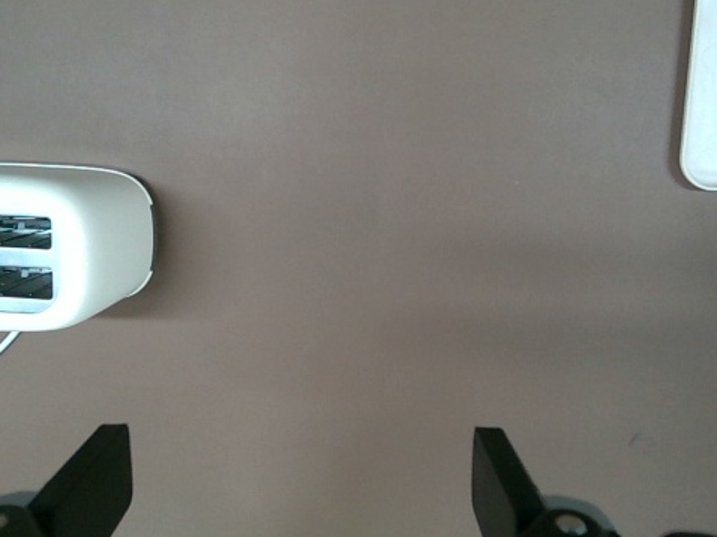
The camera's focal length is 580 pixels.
How far is point (600, 368) from me, looking through this camera? A rough figure will do.
25 in.
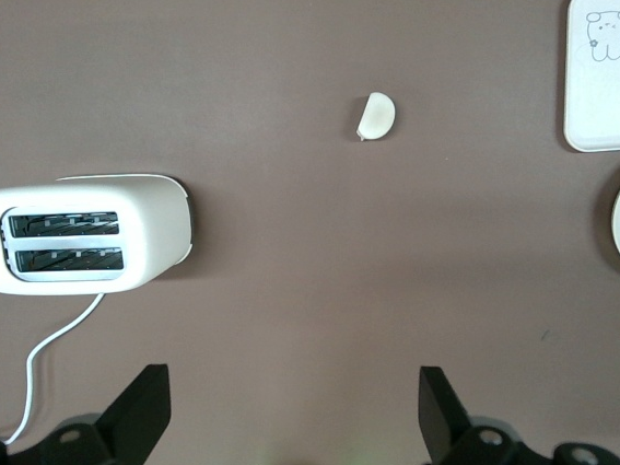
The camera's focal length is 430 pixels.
How far is point (573, 117) from me, looking through this camera? A rough figure will do.
23 in.
